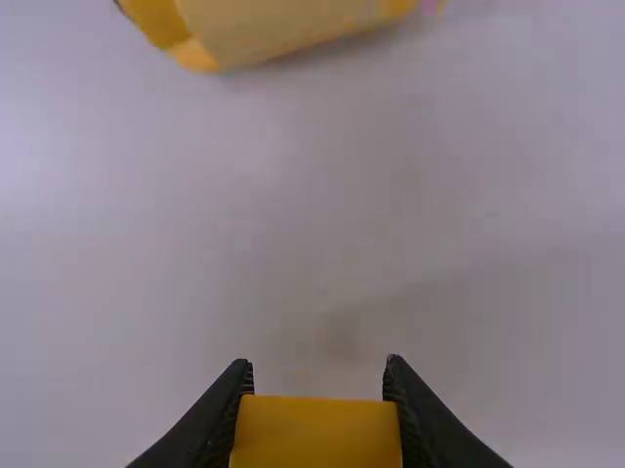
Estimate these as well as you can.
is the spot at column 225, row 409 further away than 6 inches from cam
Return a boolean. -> false
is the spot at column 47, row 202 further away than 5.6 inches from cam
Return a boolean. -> false
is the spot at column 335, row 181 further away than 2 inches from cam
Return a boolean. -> true
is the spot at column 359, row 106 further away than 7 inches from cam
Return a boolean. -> false
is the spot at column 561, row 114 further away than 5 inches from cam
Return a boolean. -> false
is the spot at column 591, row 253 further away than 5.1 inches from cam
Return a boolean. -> false
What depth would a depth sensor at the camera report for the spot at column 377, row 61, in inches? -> approximately 3.5 inches
